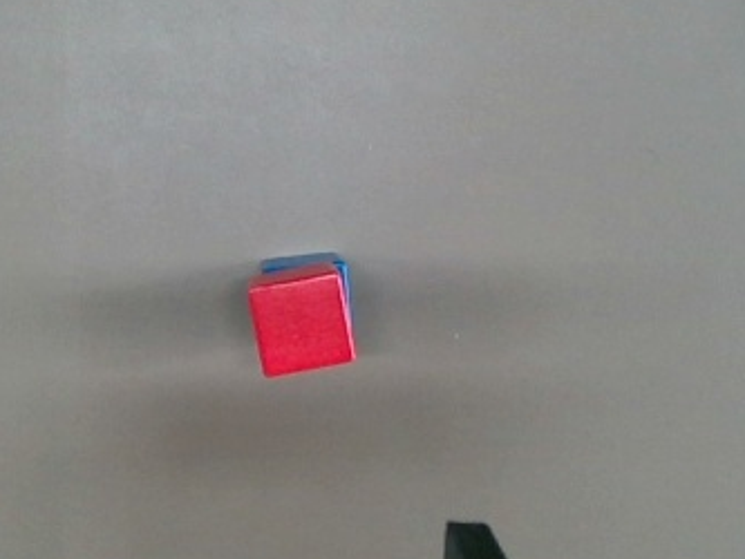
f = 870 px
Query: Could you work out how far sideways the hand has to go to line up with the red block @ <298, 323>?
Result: Best guess: 3.7 centimeters right.
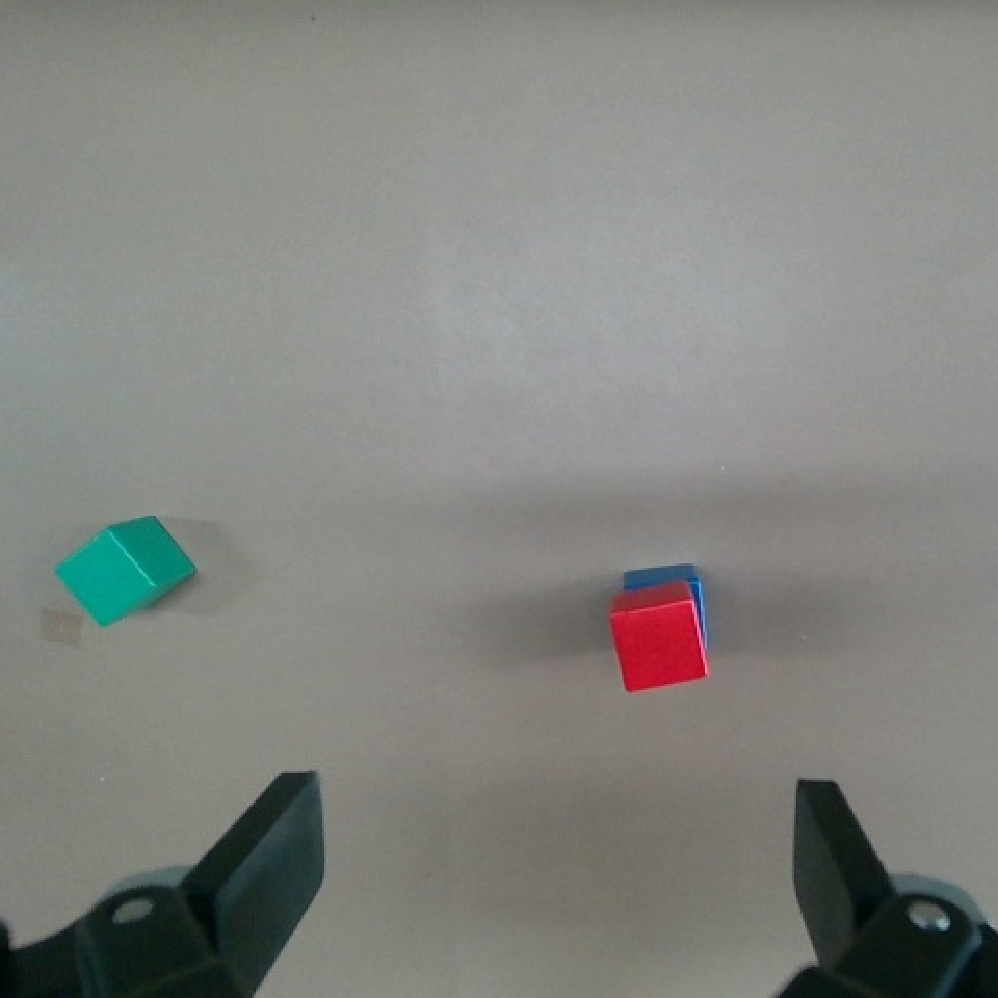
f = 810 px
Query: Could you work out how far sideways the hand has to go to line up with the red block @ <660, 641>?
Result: Best guess: 3.7 centimeters right.
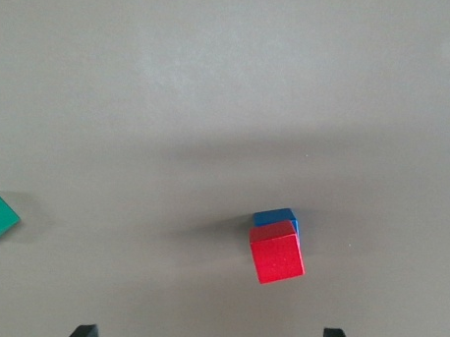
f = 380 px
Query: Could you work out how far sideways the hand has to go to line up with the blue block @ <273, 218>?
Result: Best guess: 5.5 centimeters right.
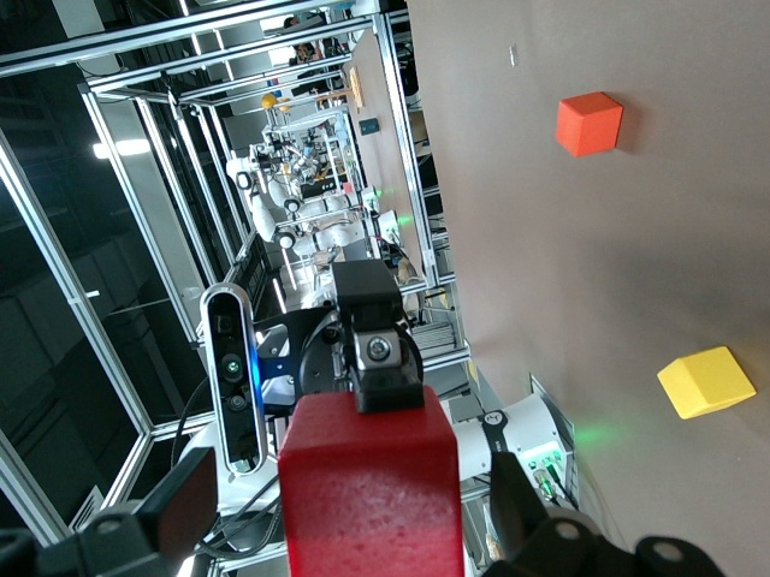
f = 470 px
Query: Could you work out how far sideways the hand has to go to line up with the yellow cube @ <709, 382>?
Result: Best guess: 30.8 centimeters right.
